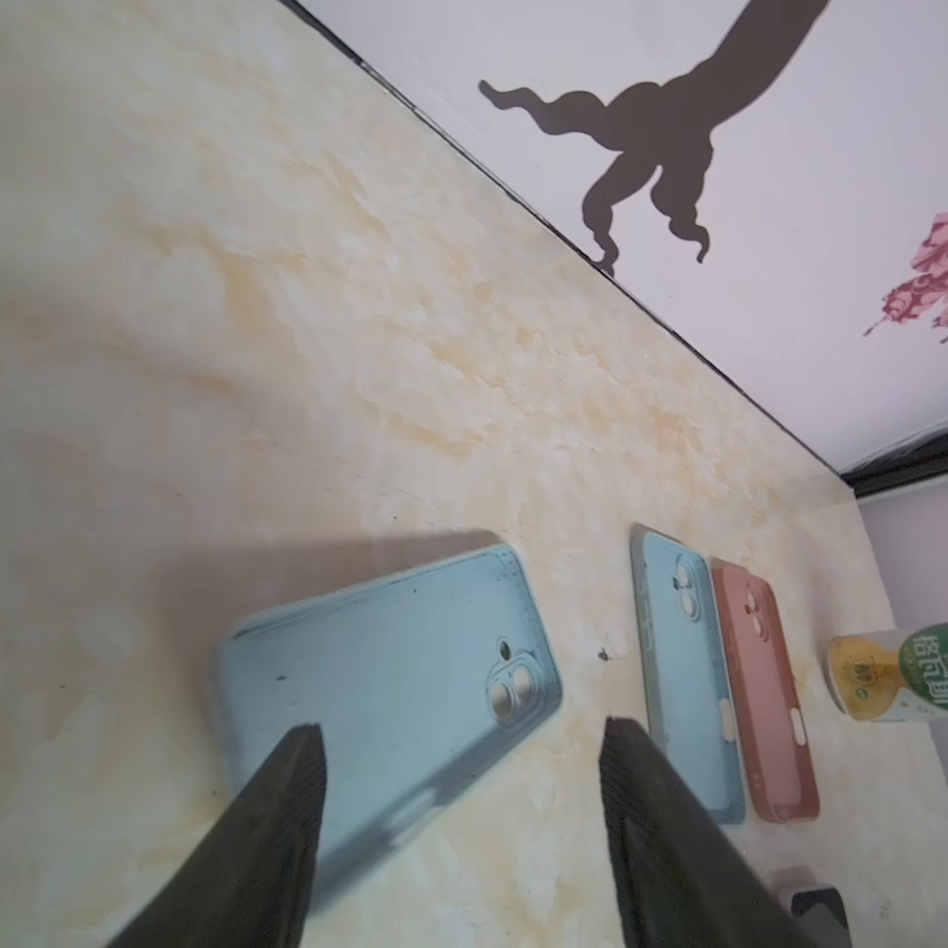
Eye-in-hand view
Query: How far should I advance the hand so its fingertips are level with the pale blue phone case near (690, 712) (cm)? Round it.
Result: ~15 centimetres
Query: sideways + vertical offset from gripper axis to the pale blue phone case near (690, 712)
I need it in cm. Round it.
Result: 14 centimetres to the right, then 18 centimetres down
